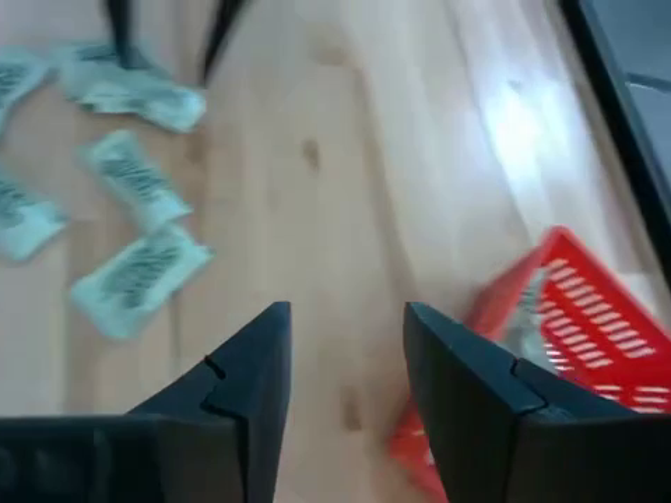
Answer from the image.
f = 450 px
What's the distance to the spot at pixel (566, 387) from the camera position? Report lengths in inches. 2.7
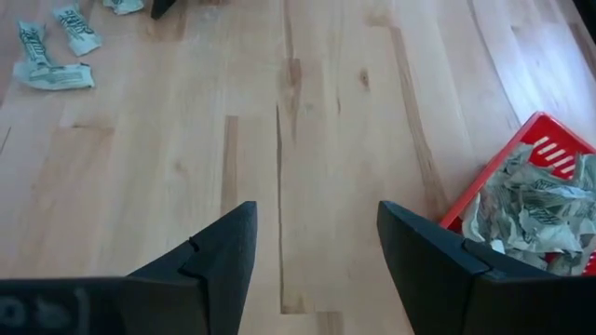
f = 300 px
What's the distance to the spot at pixel (17, 52) from the camera position? Report lengths in inches. 10.2
